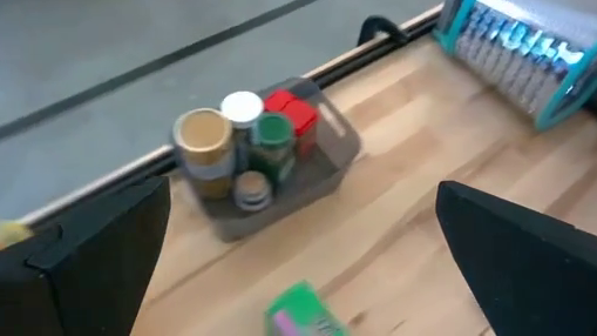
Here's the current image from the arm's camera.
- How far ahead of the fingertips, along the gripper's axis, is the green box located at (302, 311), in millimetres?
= 129
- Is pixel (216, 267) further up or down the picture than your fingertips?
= down
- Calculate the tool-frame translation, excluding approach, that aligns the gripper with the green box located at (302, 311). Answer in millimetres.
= 13 right, 176 down
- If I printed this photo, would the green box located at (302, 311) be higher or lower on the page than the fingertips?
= lower
